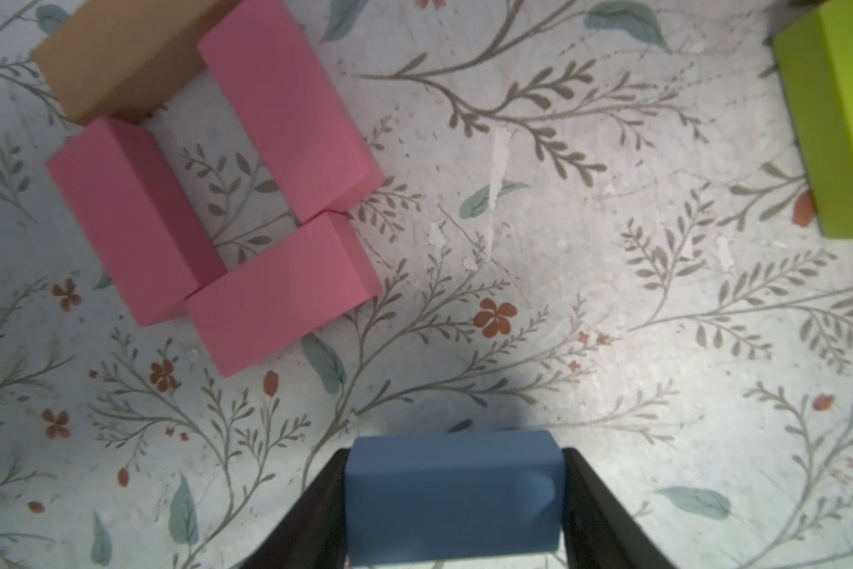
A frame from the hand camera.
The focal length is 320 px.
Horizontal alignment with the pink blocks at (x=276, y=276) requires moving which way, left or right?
Left.
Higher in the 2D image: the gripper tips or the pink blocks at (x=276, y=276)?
The pink blocks at (x=276, y=276).
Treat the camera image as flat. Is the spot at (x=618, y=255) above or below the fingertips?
Above.
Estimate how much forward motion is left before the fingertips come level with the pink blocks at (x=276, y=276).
Around 1.3 inches.
